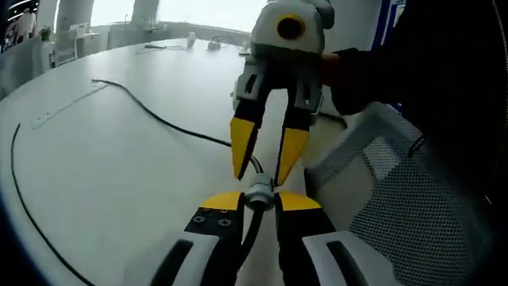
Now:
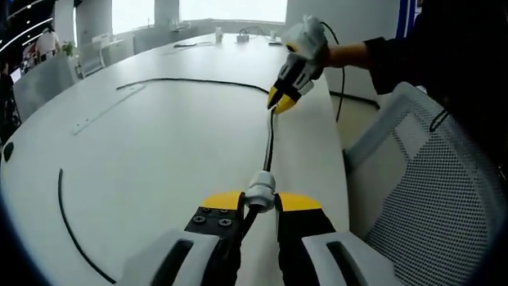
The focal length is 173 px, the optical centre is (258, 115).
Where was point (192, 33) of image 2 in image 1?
[166, 35]
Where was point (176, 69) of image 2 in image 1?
[144, 70]
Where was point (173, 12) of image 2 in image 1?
[152, 11]
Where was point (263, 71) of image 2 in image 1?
[229, 81]
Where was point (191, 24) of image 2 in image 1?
[166, 26]
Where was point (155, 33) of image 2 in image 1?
[130, 30]
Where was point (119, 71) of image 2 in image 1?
[89, 65]
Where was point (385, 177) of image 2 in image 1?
[351, 199]
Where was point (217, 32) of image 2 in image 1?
[189, 37]
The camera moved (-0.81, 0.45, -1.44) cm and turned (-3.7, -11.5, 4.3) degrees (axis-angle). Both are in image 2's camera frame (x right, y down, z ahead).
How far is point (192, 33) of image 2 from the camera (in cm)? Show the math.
Match in image 1: (166, 35)
Lens distortion: too large to triangulate
Depth by eye: about 240.9 cm
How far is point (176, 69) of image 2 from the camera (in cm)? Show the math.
Match in image 1: (144, 70)
Lens distortion: too large to triangulate
Depth by eye: about 65.0 cm
